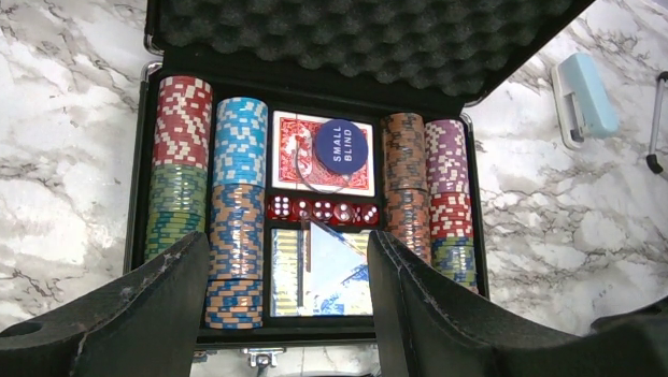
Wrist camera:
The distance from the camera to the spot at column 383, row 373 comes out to 124 millimetres.
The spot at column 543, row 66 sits 564 millimetres from the camera.
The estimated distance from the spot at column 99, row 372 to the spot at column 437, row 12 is 341 millimetres.
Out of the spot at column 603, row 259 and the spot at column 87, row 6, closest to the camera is the spot at column 87, row 6.
